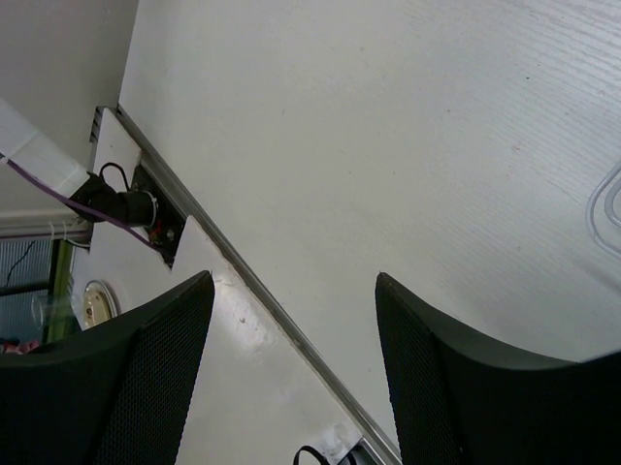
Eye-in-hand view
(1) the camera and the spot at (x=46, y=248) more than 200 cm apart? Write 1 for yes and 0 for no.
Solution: 1
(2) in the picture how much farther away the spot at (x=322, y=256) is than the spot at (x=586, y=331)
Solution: roughly 16.3 cm
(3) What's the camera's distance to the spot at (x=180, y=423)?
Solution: roughly 11.3 cm
